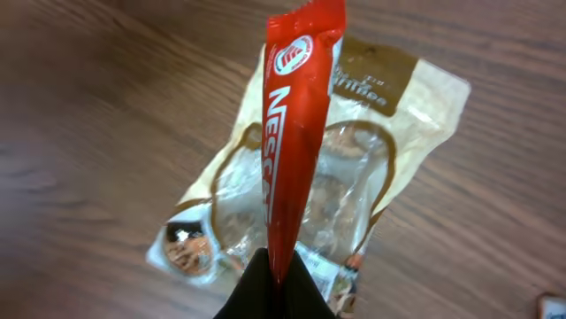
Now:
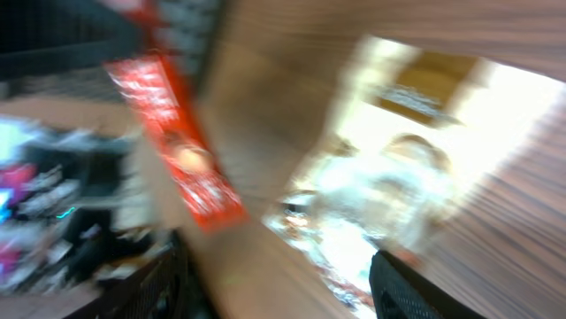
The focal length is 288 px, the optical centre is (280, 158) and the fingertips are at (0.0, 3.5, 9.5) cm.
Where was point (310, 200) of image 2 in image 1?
[206, 211]
